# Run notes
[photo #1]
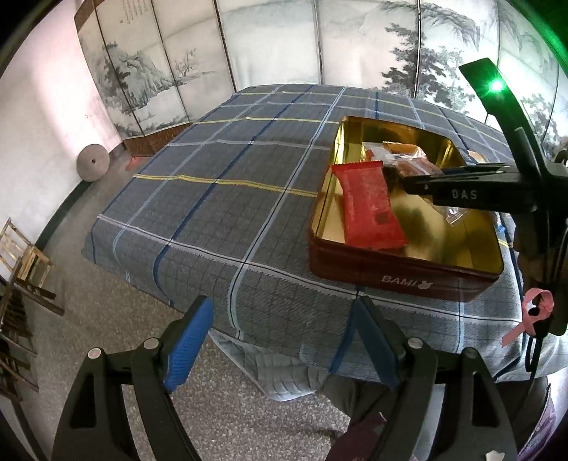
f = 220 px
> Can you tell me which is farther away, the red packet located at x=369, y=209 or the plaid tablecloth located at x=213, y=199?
the plaid tablecloth
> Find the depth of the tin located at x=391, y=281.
15.7 centimetres
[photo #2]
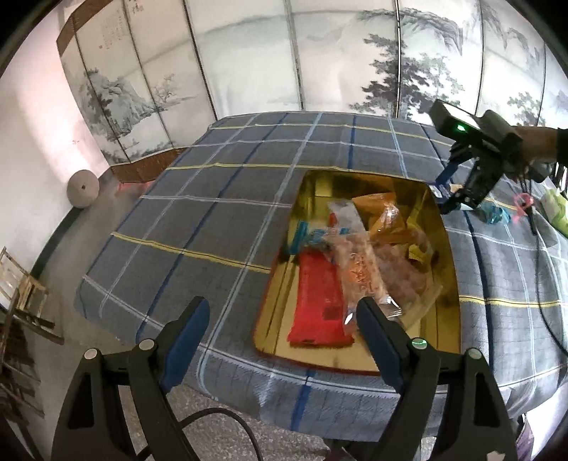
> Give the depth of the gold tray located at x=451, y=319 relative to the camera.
14.7 centimetres
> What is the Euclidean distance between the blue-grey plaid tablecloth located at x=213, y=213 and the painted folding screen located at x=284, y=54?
98.1 centimetres
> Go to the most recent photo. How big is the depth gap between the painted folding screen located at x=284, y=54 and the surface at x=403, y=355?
71.2 centimetres
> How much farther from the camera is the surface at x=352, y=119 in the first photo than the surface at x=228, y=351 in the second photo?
7.9 centimetres
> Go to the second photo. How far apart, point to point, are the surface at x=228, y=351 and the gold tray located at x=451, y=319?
21.9 centimetres
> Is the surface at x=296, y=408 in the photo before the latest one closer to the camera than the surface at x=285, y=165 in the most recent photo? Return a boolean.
false
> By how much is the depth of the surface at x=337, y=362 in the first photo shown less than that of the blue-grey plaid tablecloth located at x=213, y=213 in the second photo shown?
16.9 centimetres
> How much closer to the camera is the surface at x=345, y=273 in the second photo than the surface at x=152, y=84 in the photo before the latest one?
88.6 centimetres
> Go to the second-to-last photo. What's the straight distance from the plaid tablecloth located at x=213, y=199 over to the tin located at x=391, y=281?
22.3 centimetres
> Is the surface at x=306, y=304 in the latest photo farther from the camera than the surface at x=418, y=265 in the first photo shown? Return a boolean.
true
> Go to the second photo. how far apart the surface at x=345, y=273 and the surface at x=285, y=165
27.3 centimetres
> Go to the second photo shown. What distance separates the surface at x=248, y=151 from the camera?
45.6 centimetres
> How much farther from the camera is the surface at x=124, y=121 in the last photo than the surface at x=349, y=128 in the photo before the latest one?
87.6 centimetres
